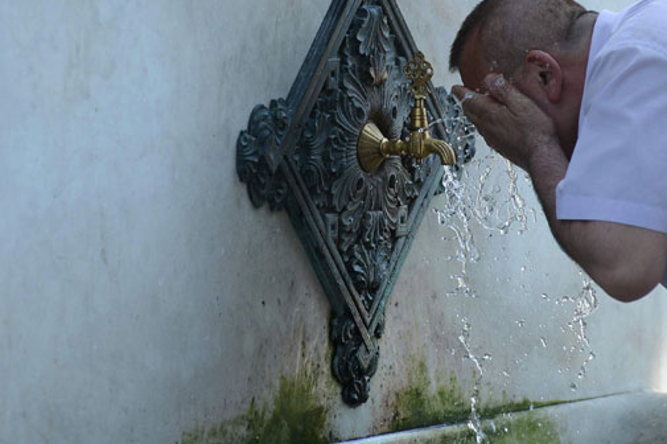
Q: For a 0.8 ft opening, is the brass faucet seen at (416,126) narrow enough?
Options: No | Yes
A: Yes
